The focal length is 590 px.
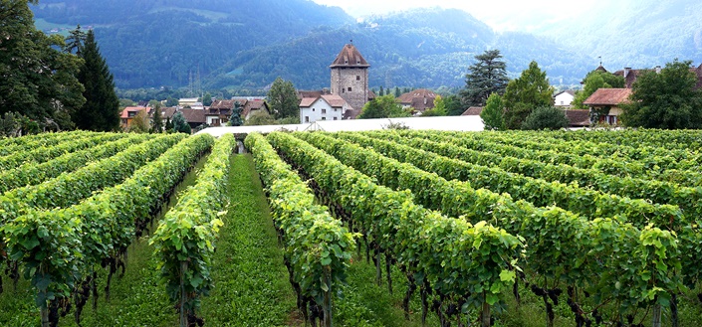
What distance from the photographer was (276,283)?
36.1ft

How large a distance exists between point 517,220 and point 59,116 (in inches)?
1741

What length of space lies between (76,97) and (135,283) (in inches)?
1650

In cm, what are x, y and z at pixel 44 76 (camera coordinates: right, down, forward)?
(-2332, -666, 4475)

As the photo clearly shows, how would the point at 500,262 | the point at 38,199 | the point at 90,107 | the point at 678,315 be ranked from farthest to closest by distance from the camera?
the point at 90,107, the point at 38,199, the point at 678,315, the point at 500,262

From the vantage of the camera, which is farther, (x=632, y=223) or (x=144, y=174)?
(x=144, y=174)

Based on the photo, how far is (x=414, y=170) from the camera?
14.5 metres

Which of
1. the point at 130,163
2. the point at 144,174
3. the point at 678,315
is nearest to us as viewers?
the point at 678,315

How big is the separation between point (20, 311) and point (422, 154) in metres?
13.0

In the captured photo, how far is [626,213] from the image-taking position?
951 cm

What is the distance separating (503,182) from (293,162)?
14872 millimetres

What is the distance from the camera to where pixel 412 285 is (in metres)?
9.25

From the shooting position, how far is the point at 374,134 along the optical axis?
3791cm

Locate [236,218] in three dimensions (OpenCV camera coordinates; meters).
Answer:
(-3.25, 1.55, 16.70)

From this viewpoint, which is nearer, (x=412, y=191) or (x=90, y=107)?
(x=412, y=191)

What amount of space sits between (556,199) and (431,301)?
3.64m

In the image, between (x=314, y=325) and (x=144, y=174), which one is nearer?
(x=314, y=325)

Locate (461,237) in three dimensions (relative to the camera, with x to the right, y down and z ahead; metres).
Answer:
(1.41, 0.94, 7.50)

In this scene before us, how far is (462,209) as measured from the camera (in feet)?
36.4

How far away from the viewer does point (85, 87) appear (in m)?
53.1

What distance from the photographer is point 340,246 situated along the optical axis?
823 centimetres

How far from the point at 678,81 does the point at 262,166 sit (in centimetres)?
3632

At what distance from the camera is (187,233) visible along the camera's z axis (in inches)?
311
